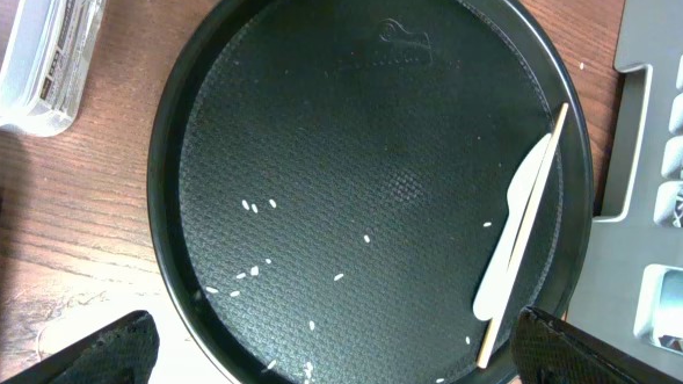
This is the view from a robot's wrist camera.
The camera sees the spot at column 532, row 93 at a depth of 339 millimetres.
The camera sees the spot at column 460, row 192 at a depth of 311 millimetres.
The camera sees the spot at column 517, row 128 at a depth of 333 millimetres.
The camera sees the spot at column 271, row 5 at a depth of 257 millimetres.
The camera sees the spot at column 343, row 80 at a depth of 276 millimetres.
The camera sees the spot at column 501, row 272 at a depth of 319 millimetres.
